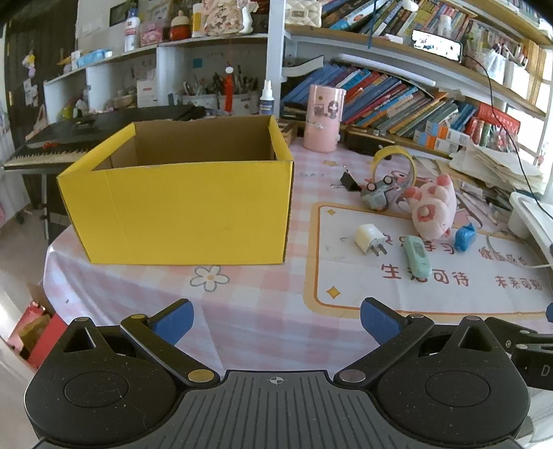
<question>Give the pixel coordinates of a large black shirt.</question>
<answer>large black shirt not found</answer>
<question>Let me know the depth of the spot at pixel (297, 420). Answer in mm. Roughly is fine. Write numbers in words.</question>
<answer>forty-five millimetres</answer>
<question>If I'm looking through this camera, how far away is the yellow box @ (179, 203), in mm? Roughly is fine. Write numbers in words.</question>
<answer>two hundred nineteen millimetres</answer>
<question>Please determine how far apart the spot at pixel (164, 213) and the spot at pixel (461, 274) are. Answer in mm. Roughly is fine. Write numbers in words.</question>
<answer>three hundred sixty-one millimetres</answer>
